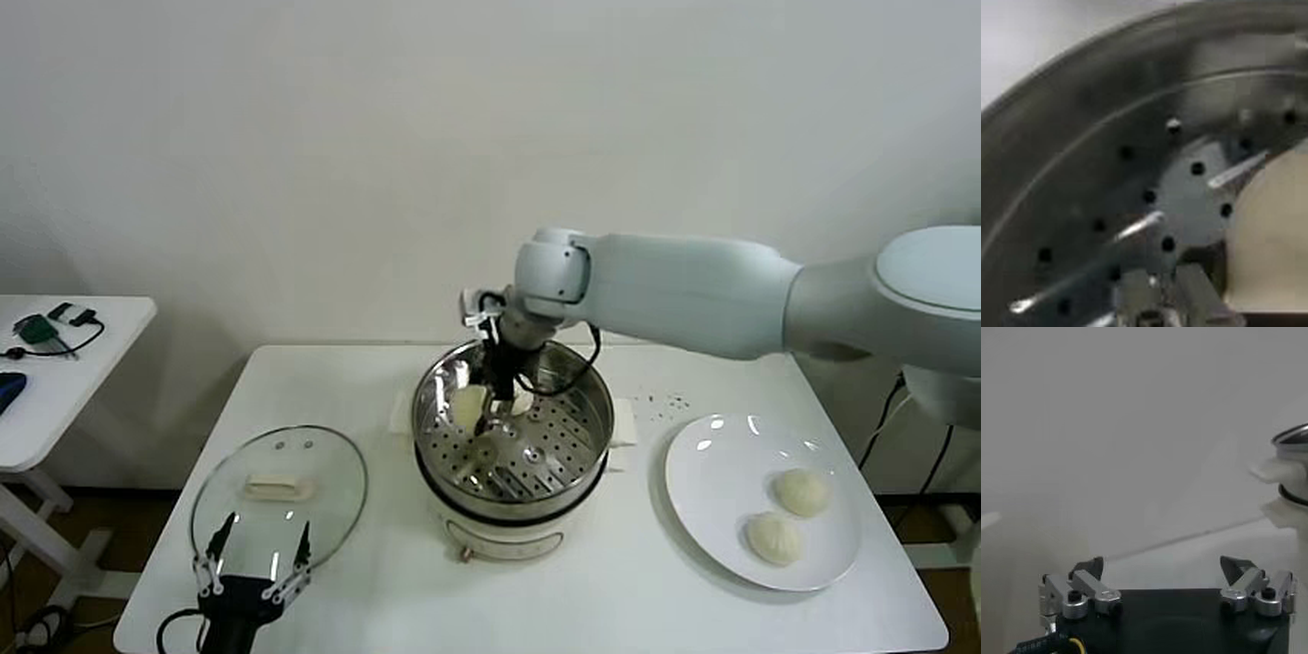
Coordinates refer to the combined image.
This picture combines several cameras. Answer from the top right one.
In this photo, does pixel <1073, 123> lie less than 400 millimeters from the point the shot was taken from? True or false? True
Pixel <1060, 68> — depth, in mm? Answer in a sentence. Relative to the camera, pixel <1060, 68> sits at a depth of 226 millimeters.
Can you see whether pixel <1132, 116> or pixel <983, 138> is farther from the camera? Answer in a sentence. Seen from the camera, of pixel <1132, 116> and pixel <983, 138> the further one is pixel <1132, 116>.
